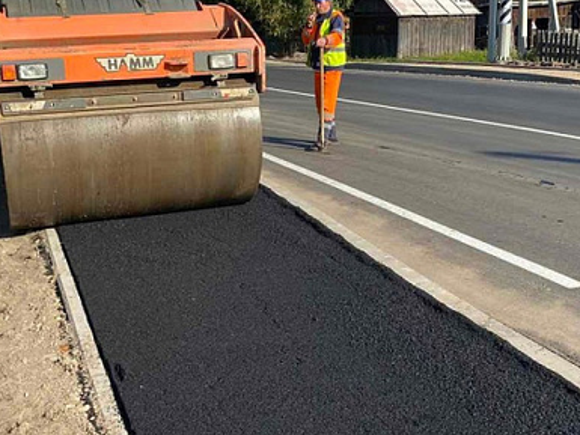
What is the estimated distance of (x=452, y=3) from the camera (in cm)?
4263

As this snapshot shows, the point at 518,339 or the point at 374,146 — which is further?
the point at 374,146

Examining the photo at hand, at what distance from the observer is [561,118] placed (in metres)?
13.6

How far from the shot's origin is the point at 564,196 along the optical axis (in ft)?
26.4

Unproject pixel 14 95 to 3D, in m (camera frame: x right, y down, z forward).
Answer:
(-2.02, -0.89, 6.12)

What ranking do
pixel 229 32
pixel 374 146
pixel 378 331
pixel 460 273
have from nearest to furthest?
pixel 378 331, pixel 460 273, pixel 229 32, pixel 374 146

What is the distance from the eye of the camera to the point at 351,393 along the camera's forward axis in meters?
3.98

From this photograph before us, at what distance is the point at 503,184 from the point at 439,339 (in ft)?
14.5

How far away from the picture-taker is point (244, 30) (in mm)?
7060

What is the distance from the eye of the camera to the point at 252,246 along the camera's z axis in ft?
20.8

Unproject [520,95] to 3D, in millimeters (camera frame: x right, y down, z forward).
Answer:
(4752, -2518, 17506)

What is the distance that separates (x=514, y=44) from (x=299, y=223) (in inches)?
1280

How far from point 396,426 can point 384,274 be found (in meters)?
1.96

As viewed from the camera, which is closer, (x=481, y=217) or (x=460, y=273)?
(x=460, y=273)

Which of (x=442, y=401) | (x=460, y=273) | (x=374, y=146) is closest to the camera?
(x=442, y=401)

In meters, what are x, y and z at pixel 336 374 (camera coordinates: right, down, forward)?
(0.23, 0.78, 4.20)

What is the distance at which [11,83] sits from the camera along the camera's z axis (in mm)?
5933

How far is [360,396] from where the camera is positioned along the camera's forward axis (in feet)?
13.0

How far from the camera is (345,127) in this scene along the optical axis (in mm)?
12960

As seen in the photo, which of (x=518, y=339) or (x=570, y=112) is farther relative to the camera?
(x=570, y=112)

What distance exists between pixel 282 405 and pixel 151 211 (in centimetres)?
336

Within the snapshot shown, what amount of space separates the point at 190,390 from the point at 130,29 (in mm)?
3696

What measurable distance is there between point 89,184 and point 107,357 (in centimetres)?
224
